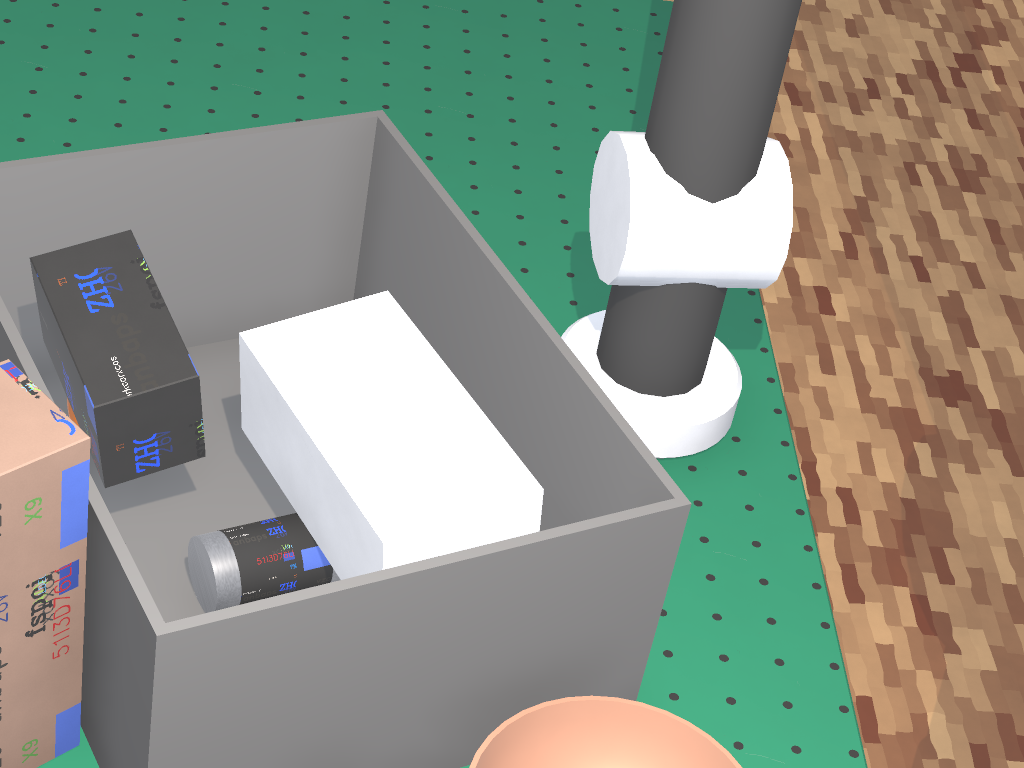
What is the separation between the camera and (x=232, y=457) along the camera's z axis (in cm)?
133.5

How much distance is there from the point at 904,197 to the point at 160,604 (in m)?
2.198

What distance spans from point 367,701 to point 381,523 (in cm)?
9.7

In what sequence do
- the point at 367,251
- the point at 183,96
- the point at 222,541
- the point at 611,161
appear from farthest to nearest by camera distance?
the point at 183,96
the point at 367,251
the point at 611,161
the point at 222,541

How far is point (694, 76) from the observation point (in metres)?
1.257

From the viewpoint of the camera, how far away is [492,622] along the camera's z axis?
1096 mm

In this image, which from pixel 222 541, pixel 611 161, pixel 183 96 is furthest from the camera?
pixel 183 96

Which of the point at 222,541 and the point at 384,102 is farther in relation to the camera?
the point at 384,102

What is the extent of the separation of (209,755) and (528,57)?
0.893 m

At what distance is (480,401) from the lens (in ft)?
4.283

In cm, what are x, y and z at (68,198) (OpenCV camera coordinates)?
(-27.5, -11.5, 129.0)

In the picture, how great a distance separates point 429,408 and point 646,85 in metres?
0.673

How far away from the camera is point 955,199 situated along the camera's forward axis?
324.2 cm

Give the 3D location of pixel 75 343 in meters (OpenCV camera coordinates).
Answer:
(-0.249, -0.023, 1.186)

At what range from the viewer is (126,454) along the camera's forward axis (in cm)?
120.4

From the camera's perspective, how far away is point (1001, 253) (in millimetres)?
3141

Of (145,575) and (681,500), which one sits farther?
(145,575)

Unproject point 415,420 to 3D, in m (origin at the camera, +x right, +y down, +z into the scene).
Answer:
(-0.055, 0.021, 1.188)

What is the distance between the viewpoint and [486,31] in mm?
1820

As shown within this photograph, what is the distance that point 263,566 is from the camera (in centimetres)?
120.8

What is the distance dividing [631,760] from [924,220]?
2156 mm

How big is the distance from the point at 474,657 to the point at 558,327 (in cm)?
43.8
